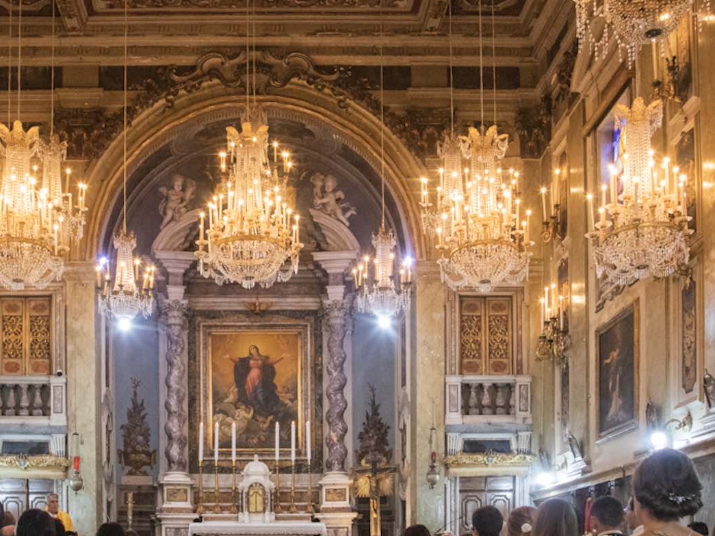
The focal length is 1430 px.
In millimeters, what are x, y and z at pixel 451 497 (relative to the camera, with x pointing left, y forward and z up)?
(-1331, 20461, -3257)

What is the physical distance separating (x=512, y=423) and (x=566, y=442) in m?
1.72

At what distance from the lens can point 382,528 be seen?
2542 centimetres

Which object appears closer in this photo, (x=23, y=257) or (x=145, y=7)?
(x=23, y=257)

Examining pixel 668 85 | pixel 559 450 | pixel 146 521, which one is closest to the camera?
pixel 668 85

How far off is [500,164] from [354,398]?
308 inches

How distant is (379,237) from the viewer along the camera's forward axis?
65.0ft

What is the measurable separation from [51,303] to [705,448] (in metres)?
10.8

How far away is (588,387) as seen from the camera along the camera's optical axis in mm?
17847

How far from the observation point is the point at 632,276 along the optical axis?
12812 mm

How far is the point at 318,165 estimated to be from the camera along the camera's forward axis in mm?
24429

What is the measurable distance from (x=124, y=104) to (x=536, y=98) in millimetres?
6019

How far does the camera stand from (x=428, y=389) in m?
20.6

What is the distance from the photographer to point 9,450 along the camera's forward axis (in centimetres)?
2035

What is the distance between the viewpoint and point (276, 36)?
20848mm

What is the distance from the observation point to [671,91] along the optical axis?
1418 centimetres

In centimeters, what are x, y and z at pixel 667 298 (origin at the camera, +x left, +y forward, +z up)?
(-306, 1442, -30)

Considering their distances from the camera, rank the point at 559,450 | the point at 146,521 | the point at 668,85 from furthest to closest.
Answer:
the point at 146,521 > the point at 559,450 > the point at 668,85

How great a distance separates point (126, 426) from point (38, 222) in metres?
11.2

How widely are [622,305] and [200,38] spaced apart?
26.0 ft

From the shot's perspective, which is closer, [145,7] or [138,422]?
[145,7]

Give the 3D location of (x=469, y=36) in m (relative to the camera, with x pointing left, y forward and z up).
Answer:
(-1.65, 21.14, 3.42)

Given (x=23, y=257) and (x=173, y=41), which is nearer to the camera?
(x=23, y=257)
